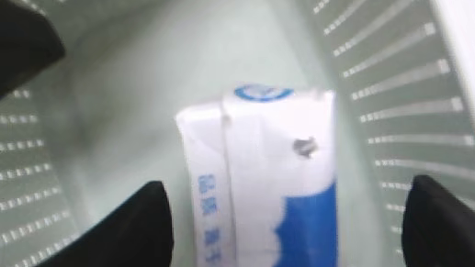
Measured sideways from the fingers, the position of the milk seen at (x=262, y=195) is 7 millimetres left.
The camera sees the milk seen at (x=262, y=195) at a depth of 114 millimetres.
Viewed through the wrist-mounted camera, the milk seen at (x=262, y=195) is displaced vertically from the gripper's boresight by 9 millimetres up.
